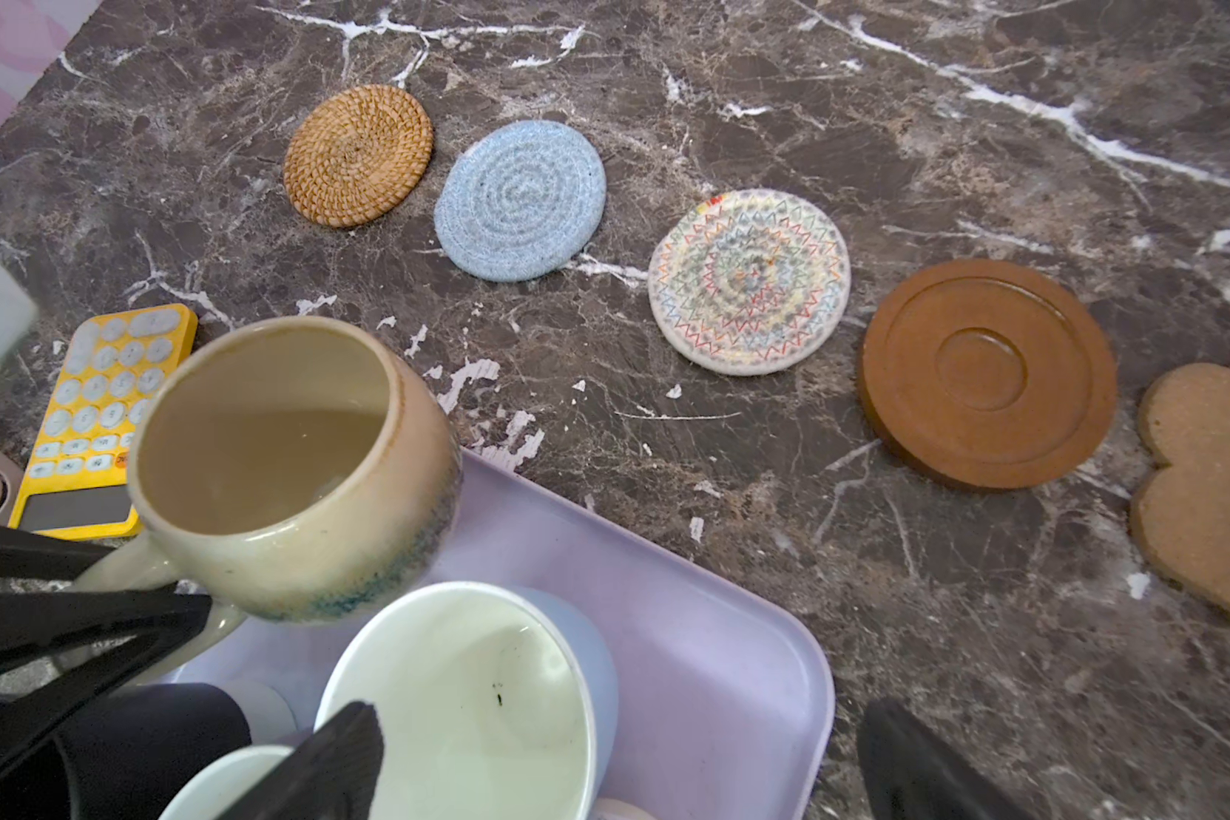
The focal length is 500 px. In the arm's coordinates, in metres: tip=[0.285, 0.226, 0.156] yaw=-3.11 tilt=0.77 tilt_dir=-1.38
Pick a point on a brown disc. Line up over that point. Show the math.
Brown disc: at (987, 383)
Spot straight below the gripper: (658, 653)
Gap right in the picture ≈ 0.162 m
Gap up in the picture ≈ 0.113 m
Picture right, in the arm's axes = (cos(yaw), sin(yaw)) = (cos(-3.11), sin(-3.11)) = (-1.000, -0.032)
Picture up, in the arm's axes = (-sin(yaw), cos(yaw)) = (0.032, -1.000)
Move = gap right × picture right + gap up × picture up = 0.162 × (-1.000, -0.032) + 0.113 × (0.032, -1.000) = (-0.158, -0.118) m
Goal = tip + move = (0.285, 0.226) + (-0.158, -0.118) = (0.127, 0.108) m
Length of the move = √((-0.158)² + (-0.118)²) = 0.197 m
Lined up to begin with (within 0.02 m)? 0.197 ≥ 0.02, so no
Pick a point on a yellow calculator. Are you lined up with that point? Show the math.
Yellow calculator: at (129, 349)
Spot straight below the gripper: (658, 653)
Gap right in the picture ≈ -0.324 m
Gap up in the picture ≈ 0.165 m
Picture right, in the arm's axes = (cos(yaw), sin(yaw)) = (cos(-3.11), sin(-3.11)) = (-1.000, -0.032)
Picture up, in the arm's axes = (-sin(yaw), cos(yaw)) = (0.032, -1.000)
Move = gap right × picture right + gap up × picture up = -0.324 × (-1.000, -0.032) + 0.165 × (0.032, -1.000) = (0.329, -0.155) m
Goal = tip + move = (0.285, 0.226) + (0.329, -0.155) = (0.614, 0.071) m
Length of the move = √(0.329² + (-0.155)²) = 0.364 m
Lined up (within 0.02 m)? 0.364 ≥ 0.02, so no
